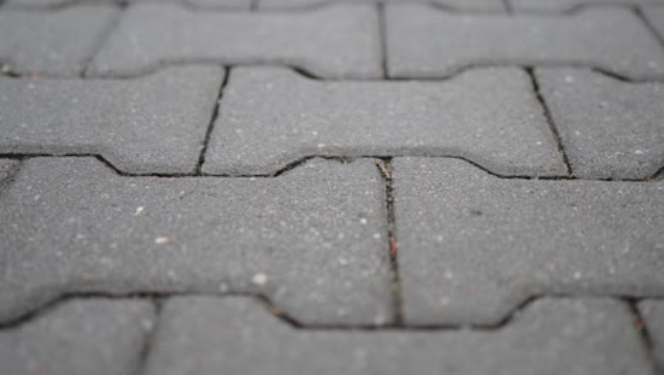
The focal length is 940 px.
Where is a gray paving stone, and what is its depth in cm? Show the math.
Pixel: (382, 122)
Opposite edges: (217, 120), (546, 125)
Apparent span = sqrt((546 - 217)^2 + (125 - 120)^2) = 329 px
True span: about 19.8 cm
Depth = focal length * true span / apparent span = 940 * 19.8 / 329 = 56.6 cm
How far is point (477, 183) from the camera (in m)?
0.521
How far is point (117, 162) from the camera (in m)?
0.538
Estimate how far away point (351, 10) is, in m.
0.696
